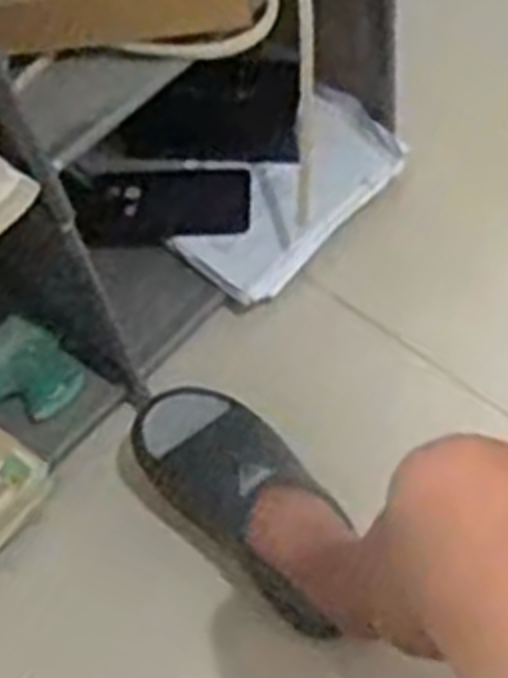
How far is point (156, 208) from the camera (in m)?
1.210
